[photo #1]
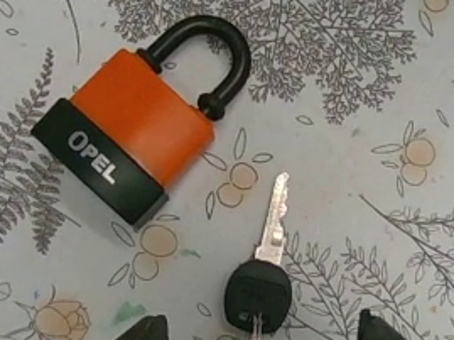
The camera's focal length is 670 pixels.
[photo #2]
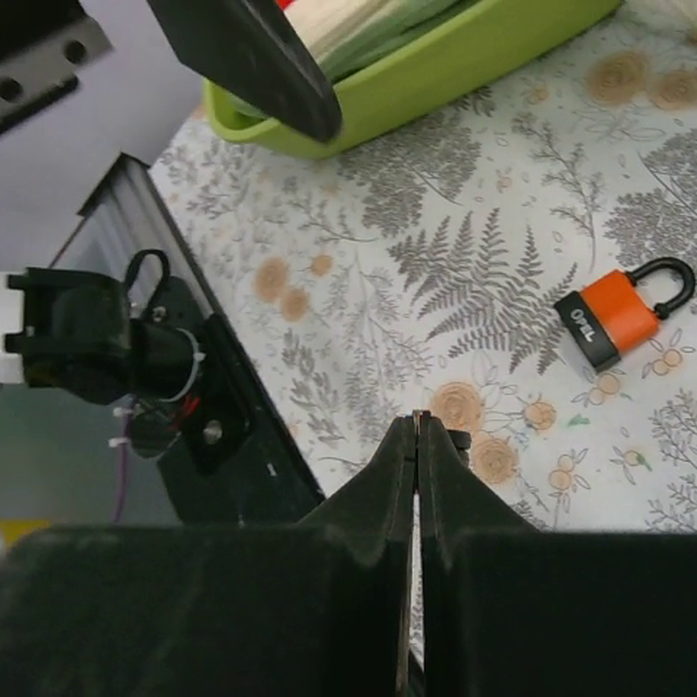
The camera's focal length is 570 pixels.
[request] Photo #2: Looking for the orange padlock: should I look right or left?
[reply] Right.
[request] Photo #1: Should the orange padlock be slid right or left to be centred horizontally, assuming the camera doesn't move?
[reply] Right.
